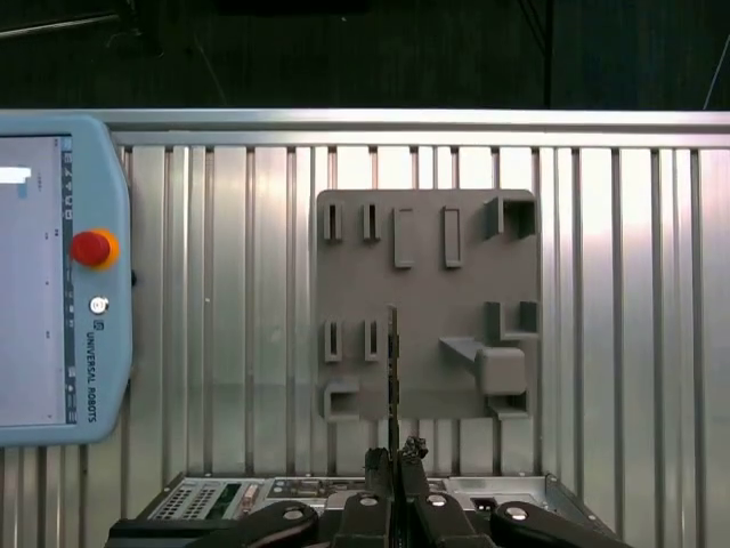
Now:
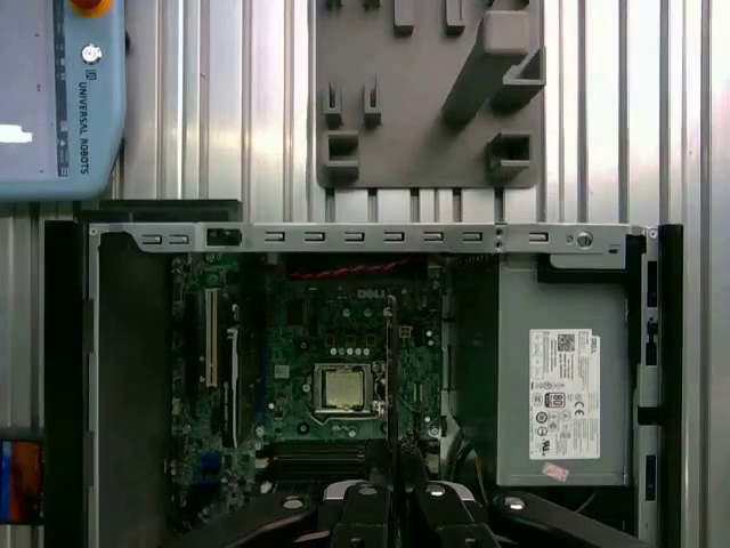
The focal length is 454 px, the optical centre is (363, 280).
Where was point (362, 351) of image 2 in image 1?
out of view
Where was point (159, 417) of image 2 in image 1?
out of view
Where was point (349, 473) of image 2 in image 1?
out of view
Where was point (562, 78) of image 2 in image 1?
[560, 307]
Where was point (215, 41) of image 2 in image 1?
[218, 273]
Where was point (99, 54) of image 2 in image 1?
[107, 305]
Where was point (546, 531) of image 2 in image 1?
on the gripper
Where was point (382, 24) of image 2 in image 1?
[381, 258]
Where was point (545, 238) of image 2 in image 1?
out of view
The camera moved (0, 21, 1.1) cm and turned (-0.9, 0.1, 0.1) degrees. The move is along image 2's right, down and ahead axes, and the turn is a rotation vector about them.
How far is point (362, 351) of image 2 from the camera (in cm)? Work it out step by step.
Match in image 1: out of view, so can't triangulate
Estimated depth: about 40.5 cm
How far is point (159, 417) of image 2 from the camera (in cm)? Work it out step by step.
Match in image 1: out of view, so can't triangulate
Estimated depth: about 37.6 cm
